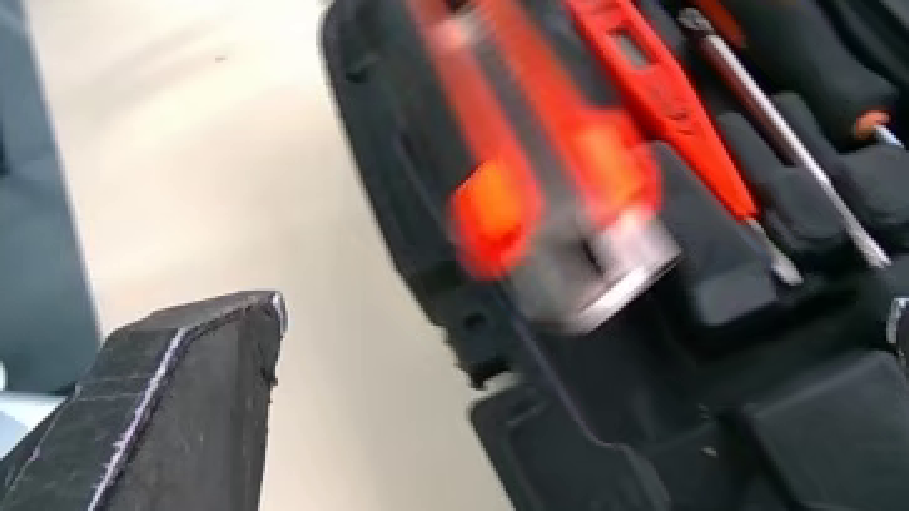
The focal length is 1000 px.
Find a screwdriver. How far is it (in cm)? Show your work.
Location: (662, 98)
Edges: (652, 136), (702, 104)
Size in the image = sqrt((702 - 652)**2 + (136 - 104)**2) = 59 px
Physical size ~ 1.5 cm
Distance = focal length * physical size / size in the image = 1000 * 1.5 / 59 = 25.4 cm
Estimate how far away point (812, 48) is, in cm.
25.5
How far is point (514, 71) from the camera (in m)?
0.177
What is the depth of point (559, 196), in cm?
16.2
